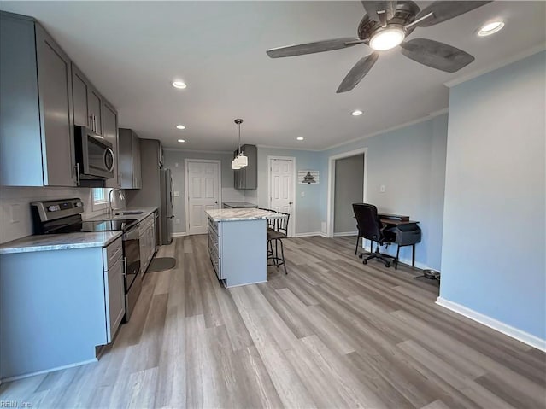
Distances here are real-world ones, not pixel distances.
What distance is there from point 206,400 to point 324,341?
1.00m

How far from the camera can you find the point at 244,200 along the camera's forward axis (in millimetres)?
6678

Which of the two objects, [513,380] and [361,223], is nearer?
[513,380]

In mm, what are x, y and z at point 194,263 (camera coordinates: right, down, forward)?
(-1358, 1018, 3908)

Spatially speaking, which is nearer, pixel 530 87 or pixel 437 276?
pixel 530 87

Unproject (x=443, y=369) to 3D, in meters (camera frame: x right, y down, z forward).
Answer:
(1.22, 1.18, 1.62)

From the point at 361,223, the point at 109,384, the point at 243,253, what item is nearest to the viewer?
the point at 109,384

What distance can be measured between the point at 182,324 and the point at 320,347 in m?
1.29

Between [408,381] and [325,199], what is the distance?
4.84 metres

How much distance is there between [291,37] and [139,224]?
270 centimetres

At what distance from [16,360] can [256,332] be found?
1.66m

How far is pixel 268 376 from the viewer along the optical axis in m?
1.54

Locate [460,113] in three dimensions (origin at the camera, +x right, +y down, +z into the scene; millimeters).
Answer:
(1916, -928, 2319)

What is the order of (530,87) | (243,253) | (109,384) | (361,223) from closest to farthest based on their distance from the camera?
(109,384) → (530,87) → (243,253) → (361,223)

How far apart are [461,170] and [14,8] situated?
3745 millimetres

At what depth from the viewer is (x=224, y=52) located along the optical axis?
1.82m

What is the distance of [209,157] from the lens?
20.9 ft

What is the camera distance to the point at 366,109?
3.17 meters

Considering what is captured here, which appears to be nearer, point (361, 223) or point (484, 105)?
point (484, 105)

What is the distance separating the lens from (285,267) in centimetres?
357

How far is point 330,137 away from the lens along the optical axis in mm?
4853

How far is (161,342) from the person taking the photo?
6.19ft

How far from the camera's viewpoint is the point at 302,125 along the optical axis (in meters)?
3.91
